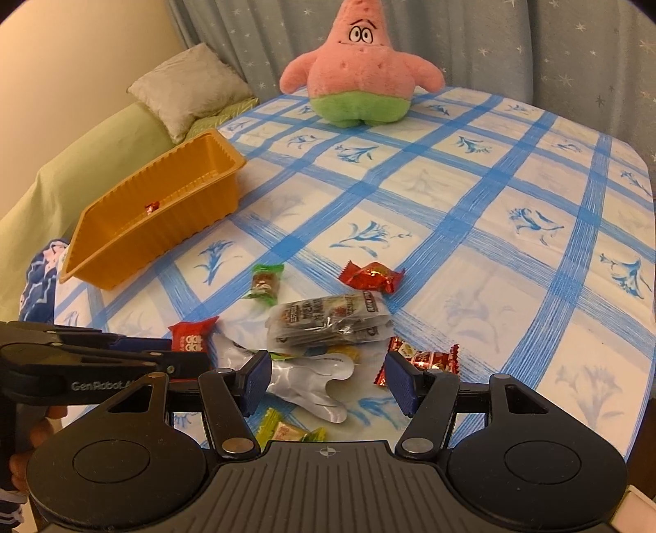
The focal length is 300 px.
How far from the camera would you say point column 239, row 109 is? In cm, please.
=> 101.1 cm.
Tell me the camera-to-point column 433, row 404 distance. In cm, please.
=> 7.4 cm.
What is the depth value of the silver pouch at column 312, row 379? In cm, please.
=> 18.1 cm.
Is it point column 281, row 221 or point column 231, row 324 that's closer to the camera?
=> Point column 231, row 324.
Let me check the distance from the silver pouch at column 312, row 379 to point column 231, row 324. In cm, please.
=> 10.8 cm.
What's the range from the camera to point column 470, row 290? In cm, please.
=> 22.2 cm.
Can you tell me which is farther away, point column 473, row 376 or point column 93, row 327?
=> Point column 93, row 327.
